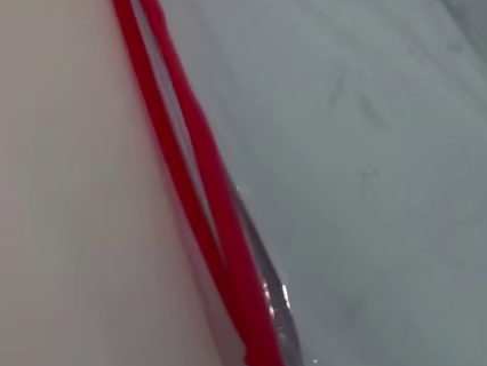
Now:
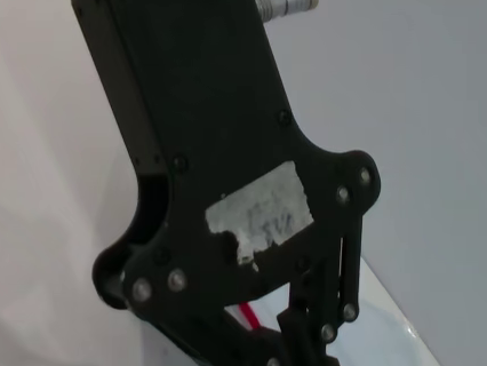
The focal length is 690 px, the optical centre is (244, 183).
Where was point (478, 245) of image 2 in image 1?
out of view
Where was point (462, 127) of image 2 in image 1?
out of view
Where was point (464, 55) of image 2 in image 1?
out of view
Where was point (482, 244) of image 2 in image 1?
out of view
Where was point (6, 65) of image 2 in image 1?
out of view
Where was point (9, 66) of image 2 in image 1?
out of view
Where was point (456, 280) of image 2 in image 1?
out of view
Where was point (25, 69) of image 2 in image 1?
out of view
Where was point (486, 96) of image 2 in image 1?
out of view
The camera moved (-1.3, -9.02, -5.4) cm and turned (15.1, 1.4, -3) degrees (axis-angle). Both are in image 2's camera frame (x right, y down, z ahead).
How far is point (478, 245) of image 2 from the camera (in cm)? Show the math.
Match in image 1: out of view, so can't triangulate
Depth ≈ 43.8 cm
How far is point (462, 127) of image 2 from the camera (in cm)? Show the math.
Match in image 1: out of view, so can't triangulate
Depth ≈ 44.6 cm
